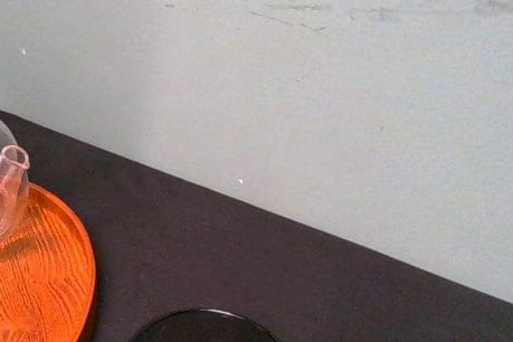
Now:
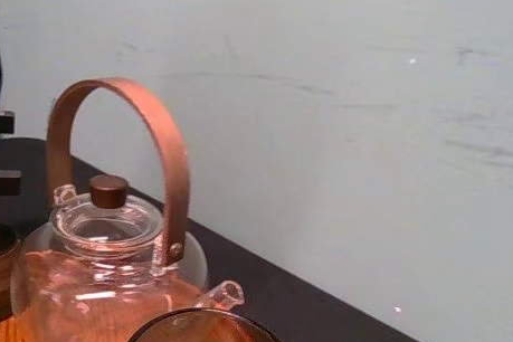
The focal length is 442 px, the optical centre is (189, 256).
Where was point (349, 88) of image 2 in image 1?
out of view
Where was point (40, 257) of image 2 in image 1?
out of view
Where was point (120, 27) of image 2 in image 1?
out of view
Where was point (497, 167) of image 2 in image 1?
[299, 10]
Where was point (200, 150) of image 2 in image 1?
[35, 45]
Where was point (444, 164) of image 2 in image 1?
[255, 17]
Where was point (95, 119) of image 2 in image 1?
out of view
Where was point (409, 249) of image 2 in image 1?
[239, 115]
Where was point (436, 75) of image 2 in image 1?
out of view
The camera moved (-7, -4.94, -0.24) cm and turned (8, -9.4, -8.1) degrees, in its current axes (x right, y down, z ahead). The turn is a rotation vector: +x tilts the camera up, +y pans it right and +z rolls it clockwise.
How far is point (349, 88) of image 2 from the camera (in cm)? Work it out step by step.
In image 1: out of view, so can't triangulate
Depth by eye ≈ 37.0 cm
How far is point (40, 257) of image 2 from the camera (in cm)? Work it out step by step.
In image 1: out of view, so can't triangulate
Depth by eye ≈ 29.3 cm
